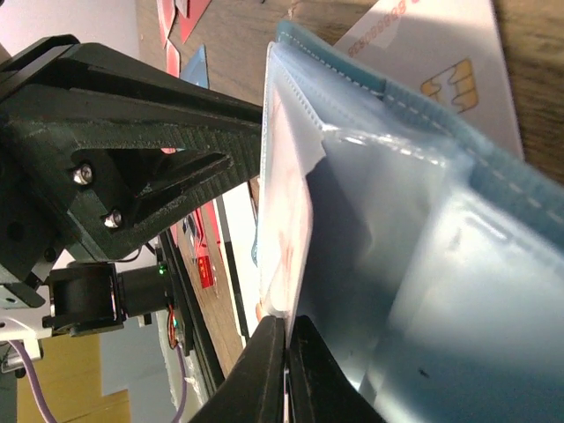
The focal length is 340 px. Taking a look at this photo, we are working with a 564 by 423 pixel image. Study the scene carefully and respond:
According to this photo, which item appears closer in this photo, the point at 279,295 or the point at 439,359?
the point at 439,359

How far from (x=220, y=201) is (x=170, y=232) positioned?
0.30 metres

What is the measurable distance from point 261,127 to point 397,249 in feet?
0.21

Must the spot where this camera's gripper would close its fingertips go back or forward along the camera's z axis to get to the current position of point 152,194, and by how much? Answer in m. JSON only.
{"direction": "forward", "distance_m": 0.041}

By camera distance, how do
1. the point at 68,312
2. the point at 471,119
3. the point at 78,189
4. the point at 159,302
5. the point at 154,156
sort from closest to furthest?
the point at 471,119 → the point at 78,189 → the point at 154,156 → the point at 68,312 → the point at 159,302

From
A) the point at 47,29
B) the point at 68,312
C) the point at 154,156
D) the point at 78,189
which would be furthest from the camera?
the point at 47,29

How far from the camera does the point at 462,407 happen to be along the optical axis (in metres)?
0.06

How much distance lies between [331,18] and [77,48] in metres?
0.09

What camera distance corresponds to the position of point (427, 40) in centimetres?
6.7

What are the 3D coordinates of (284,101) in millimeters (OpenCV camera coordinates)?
(1, -27, 83)

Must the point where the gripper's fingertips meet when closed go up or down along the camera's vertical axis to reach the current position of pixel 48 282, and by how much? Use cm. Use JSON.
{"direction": "down", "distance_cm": 4.6}

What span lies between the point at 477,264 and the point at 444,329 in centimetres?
1.5

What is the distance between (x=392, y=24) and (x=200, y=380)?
1.328 feet

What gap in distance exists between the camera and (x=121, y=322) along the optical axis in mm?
424

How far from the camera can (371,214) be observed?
7.5 cm

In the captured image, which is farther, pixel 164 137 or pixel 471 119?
pixel 164 137

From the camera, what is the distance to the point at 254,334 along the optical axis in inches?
3.13

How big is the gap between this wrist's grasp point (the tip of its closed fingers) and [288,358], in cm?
2.0

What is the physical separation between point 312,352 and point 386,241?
28 mm

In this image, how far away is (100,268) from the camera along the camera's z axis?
16.71 inches

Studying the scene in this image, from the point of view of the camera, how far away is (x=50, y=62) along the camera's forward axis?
0.12 meters

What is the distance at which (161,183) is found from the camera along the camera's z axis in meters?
0.14

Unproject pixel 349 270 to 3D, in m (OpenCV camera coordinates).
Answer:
(0.018, 0.015, 0.087)

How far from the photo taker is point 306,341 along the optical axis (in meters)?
0.08

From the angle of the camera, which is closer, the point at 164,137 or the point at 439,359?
the point at 439,359

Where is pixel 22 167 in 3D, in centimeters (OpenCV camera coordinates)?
(-7.8, -1.3, 10.3)

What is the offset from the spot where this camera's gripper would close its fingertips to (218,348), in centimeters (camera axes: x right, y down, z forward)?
(-5.3, 8.2, 19.5)
